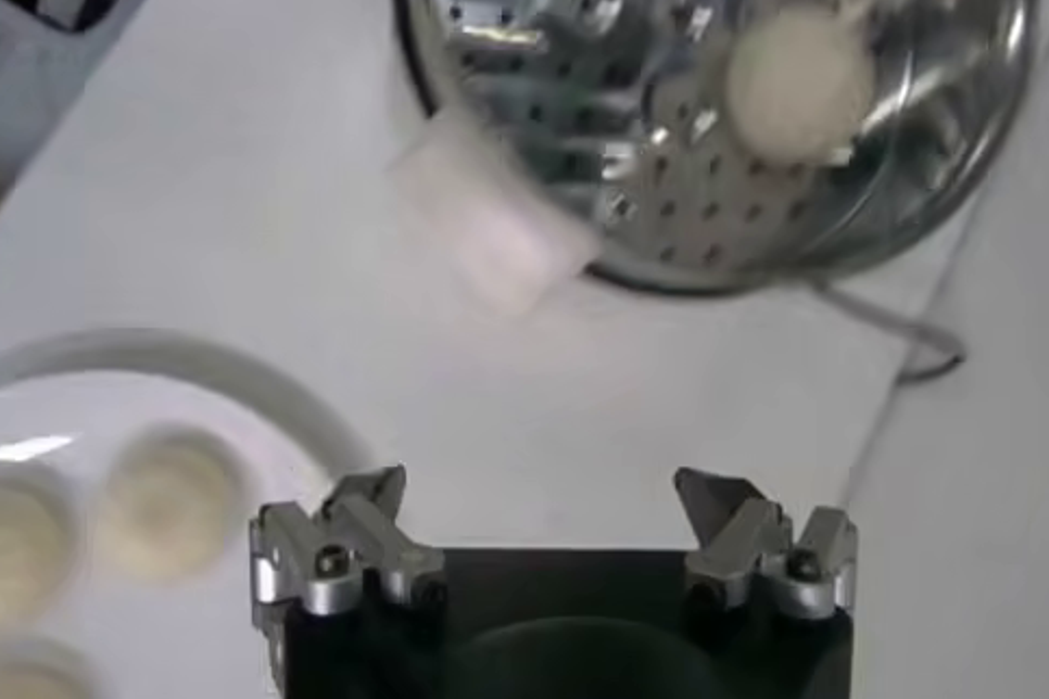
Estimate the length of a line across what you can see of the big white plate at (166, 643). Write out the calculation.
Physical span ≈ 16.2 cm
Opposite edges: (68, 374), (68, 656)
Span in pixels = 656 − 374 = 282 px
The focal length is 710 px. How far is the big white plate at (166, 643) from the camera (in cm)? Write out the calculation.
Depth = focal length × physical span / span in pixels = 710 × 16.2 / 282 = 40.8 cm
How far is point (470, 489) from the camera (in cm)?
46.4
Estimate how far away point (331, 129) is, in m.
0.460
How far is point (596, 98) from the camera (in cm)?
35.0
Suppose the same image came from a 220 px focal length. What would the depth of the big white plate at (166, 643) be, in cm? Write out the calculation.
Depth = focal length × physical span / span in pixels = 220 × 16.2 / 282 = 12.6 cm
